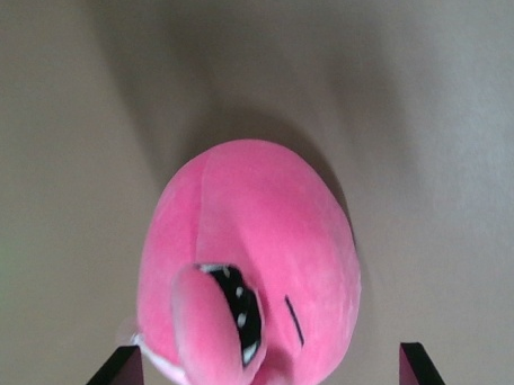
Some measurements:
distance, fingertips to the small bright-pink plush toy located at (248, 295):
6 cm
